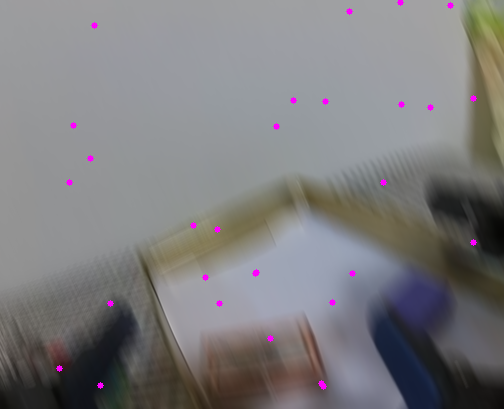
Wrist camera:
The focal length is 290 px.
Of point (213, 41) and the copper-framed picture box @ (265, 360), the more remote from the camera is point (213, 41).
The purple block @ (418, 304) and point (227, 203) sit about 29.5 centimetres from each other.
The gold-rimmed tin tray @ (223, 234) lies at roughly 30.9 centimetres from the camera.
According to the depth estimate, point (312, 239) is 29.3 centimetres from the camera.
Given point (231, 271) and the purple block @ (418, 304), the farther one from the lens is point (231, 271).
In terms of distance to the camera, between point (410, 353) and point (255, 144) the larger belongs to point (255, 144).
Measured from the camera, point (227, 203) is 40.4 centimetres away.
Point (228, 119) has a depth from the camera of 36.1 centimetres.
